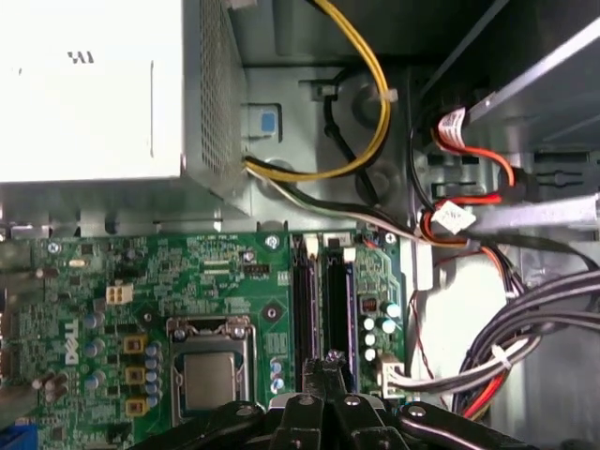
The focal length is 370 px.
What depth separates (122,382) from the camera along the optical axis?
0.731 feet

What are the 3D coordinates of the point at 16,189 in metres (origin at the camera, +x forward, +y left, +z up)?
(0.097, 0.075, 0.011)

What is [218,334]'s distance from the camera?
8.77 inches

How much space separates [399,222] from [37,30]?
0.188 metres

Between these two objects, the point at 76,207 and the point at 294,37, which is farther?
the point at 294,37

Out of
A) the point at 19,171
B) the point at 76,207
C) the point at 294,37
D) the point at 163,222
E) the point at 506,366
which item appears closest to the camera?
the point at 19,171

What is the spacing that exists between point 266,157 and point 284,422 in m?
0.180

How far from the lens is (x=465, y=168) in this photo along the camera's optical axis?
0.239 meters

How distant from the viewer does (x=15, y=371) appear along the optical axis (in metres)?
0.221

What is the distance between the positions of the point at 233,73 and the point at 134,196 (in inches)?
3.69

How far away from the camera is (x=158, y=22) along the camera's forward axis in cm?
8.8

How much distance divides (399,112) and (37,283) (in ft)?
0.824

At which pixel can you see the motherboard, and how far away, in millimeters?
(217,282), 228 millimeters

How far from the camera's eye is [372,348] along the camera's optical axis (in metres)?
0.221

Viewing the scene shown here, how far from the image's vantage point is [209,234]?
0.751 feet

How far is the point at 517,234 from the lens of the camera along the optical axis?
0.167 metres

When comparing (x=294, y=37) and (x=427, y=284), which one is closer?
(x=294, y=37)

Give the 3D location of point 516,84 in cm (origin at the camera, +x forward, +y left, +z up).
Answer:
(14.0, -8.3, 5.5)
